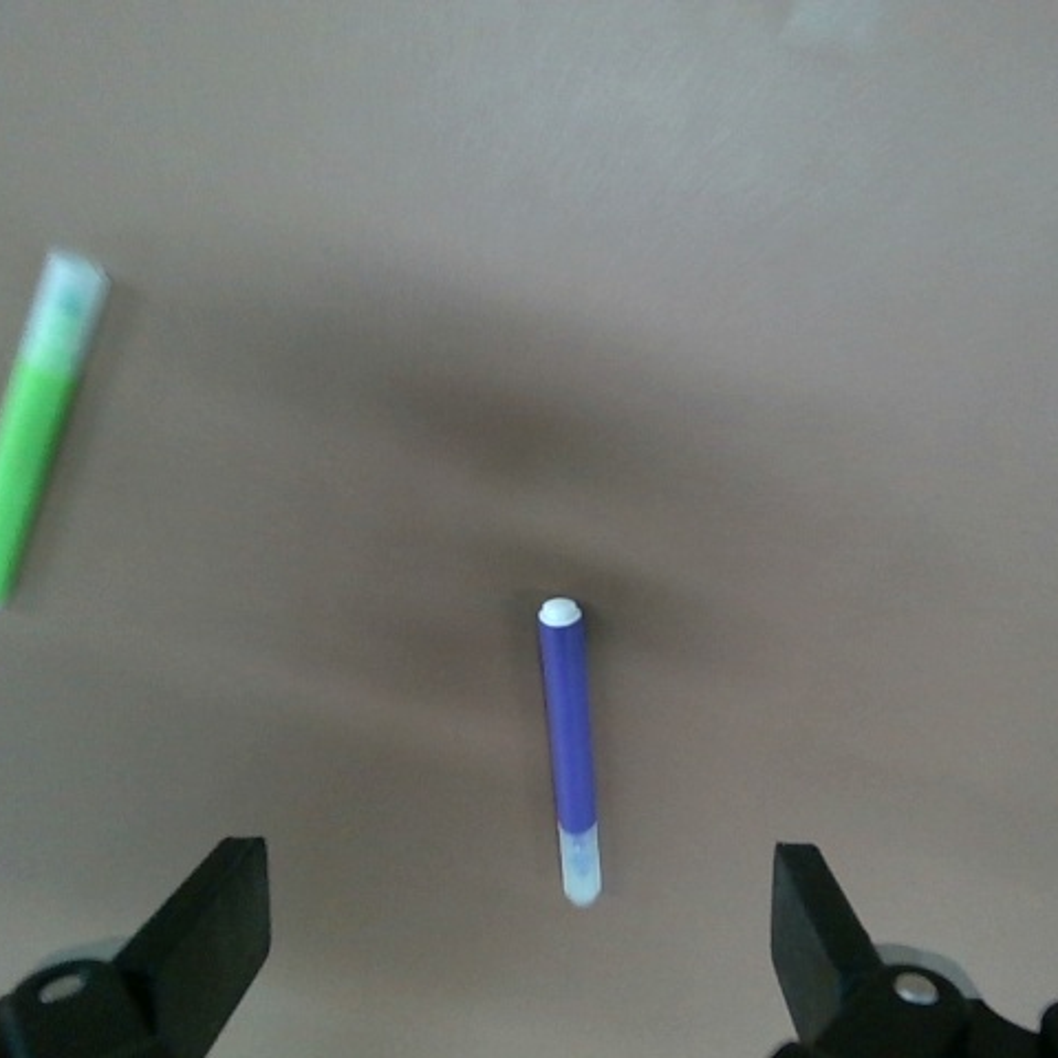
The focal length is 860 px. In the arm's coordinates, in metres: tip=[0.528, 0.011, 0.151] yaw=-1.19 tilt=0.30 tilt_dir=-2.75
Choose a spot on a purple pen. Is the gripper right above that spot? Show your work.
Purple pen: at (563, 629)
Going straight down, the gripper lands at: (544, 556)
Error right in the picture ~ 0.006 m
Error up in the picture ~ -0.023 m
Picture right, in the arm's axes = (cos(yaw), sin(yaw)) = (cos(-1.19), sin(-1.19)) = (0.372, -0.928)
Picture up, in the arm's axes = (-sin(yaw), cos(yaw)) = (0.928, 0.372)
Move = error right * picture right + error up * picture up = 0.006 * (0.372, -0.928) + (-0.023) * (0.928, 0.372) = (-0.019, -0.014) m
Target = tip + move = (0.528, 0.011) + (-0.019, -0.014) = (0.509, -0.003) m
Distance to move = sqrt((-0.019)**2 + (-0.014)**2) = 0.024 m
Lined up (within 0.02 m)? 0.024 >= 0.02, so no
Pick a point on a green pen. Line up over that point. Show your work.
Green pen: at (69, 298)
Going straight down, the gripper lands at: (544, 556)
Error right in the picture ~ -0.146 m
Error up in the picture ~ 0.093 m
Picture right, in the arm's axes = (cos(yaw), sin(yaw)) = (cos(-1.19), sin(-1.19)) = (0.372, -0.928)
Picture up, in the arm's axes = (-sin(yaw), cos(yaw)) = (0.928, 0.372)
Move = error right * picture right + error up * picture up = -0.146 * (0.372, -0.928) + 0.093 * (0.928, 0.372) = (0.032, 0.170) m
Target = tip + move = (0.528, 0.011) + (0.032, 0.170) = (0.560, 0.181) m
Distance to move = sqrt(0.032**2 + 0.170**2) = 0.173 m
Already lined up (within 0.02 m)? 0.173 >= 0.02, so no
